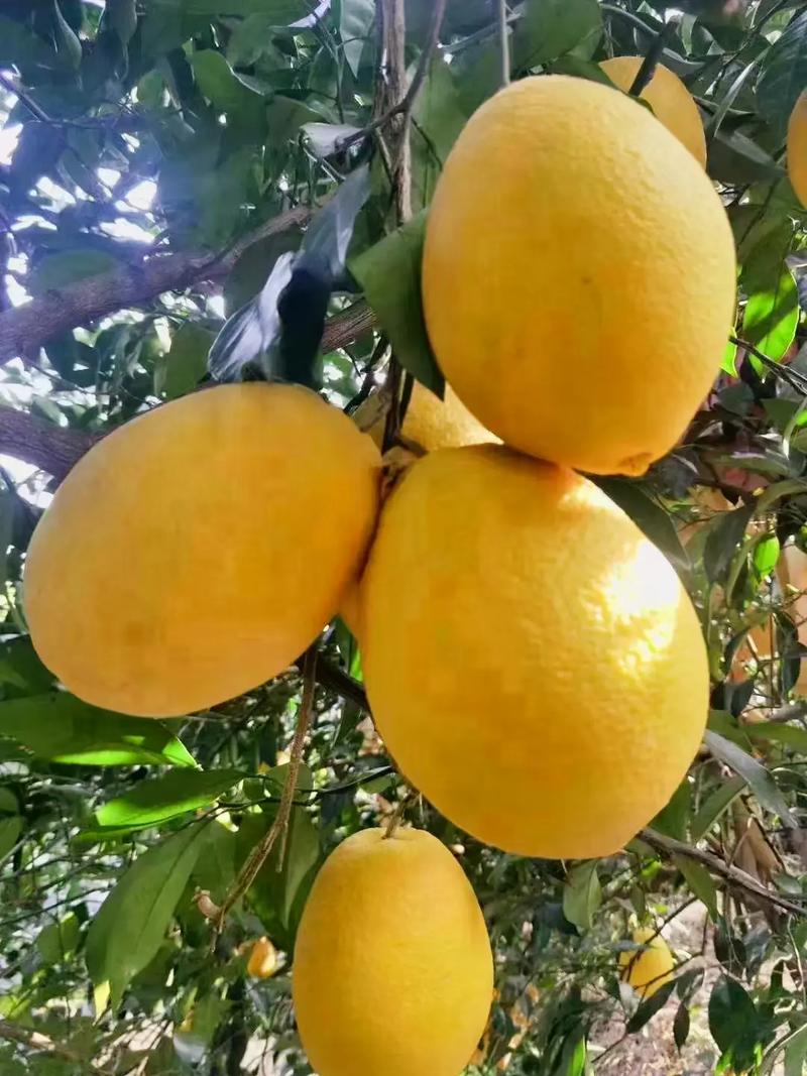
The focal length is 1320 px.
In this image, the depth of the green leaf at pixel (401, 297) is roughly 0.29 meters.
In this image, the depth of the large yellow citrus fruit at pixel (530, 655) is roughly 0.27 meters.
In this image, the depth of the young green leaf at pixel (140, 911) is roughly 0.48 meters.
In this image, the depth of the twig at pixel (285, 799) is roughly 0.33 meters.
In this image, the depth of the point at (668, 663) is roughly 0.28 meters.
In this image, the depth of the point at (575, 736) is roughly 0.27 meters.
